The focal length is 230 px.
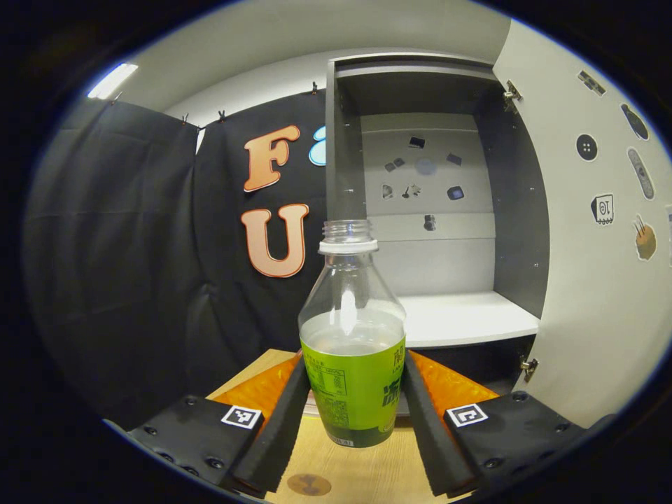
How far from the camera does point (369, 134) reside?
1.903 ft

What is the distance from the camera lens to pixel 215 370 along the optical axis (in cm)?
83.2

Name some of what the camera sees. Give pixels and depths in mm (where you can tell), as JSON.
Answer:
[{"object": "green label", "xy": [357, 392], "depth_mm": 94}, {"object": "small round brown disc", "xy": [309, 484]}, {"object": "grey open cabinet", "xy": [432, 210], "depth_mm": 542}]

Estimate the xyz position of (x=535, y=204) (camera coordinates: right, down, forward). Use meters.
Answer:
(0.360, -0.103, 0.279)

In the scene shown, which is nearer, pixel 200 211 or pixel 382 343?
pixel 382 343

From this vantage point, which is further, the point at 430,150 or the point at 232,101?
the point at 232,101

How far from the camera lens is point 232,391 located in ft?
0.273

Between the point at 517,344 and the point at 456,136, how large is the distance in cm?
64.1

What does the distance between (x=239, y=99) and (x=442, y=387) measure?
1475 mm

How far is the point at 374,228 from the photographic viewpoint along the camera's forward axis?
0.586 meters

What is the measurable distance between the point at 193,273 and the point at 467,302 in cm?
103.9

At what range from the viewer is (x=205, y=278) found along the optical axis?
0.910 metres

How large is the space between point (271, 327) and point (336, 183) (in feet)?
2.762

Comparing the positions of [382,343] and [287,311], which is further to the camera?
[287,311]

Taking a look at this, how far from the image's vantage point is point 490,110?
1.142 feet

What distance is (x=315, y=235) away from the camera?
0.785 metres

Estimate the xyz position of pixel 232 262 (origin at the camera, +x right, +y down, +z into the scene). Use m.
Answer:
(-0.468, 0.050, 0.935)

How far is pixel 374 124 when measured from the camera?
22.52 inches
